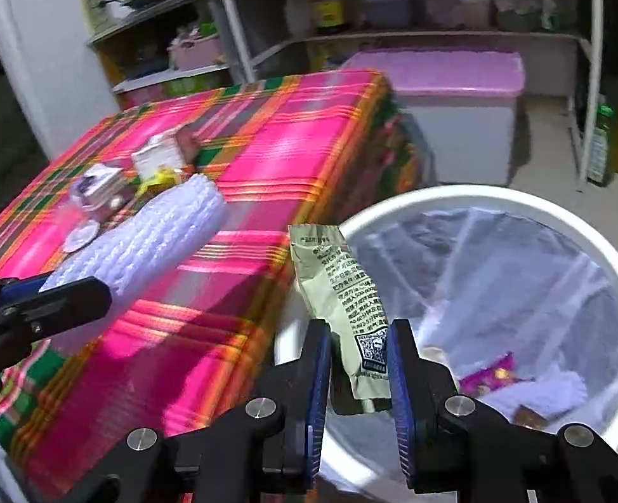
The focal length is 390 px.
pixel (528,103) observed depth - 120.3 cm
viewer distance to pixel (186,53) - 113.0 cm
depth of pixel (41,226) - 42.3 cm
